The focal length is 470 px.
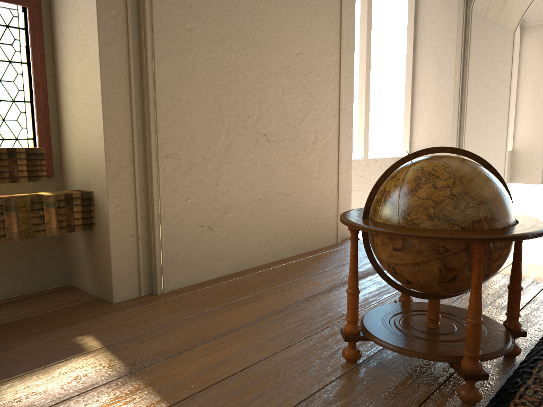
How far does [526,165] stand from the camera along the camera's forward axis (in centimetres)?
1612

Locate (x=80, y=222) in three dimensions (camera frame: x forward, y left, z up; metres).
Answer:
(4.32, 1.75, -0.09)

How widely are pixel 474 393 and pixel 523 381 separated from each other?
18.4 inches

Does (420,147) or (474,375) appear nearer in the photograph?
(474,375)

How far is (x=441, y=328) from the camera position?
3.14 metres

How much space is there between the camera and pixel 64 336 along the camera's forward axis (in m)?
3.62

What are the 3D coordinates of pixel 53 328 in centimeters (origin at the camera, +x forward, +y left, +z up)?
(378, 176, -93)

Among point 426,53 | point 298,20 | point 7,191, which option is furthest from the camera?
point 426,53

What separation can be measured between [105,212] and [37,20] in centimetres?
195

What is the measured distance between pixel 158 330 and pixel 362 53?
274 inches

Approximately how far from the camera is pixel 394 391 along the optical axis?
9.20ft

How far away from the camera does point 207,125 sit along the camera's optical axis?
4.86m

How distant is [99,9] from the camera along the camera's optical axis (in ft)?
13.1

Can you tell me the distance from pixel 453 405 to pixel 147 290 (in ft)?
9.86

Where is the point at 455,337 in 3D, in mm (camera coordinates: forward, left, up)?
(3010, -1176, -797)

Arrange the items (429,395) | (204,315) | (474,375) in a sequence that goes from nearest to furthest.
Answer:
1. (474,375)
2. (429,395)
3. (204,315)

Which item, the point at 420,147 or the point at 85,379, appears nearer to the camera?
the point at 85,379

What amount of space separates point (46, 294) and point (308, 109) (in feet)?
12.3

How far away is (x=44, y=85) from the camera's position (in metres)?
4.54

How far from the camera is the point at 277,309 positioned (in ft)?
13.7

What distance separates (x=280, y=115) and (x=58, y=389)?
3.90m

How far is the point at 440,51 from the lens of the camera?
32.3ft

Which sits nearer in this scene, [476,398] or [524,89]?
[476,398]
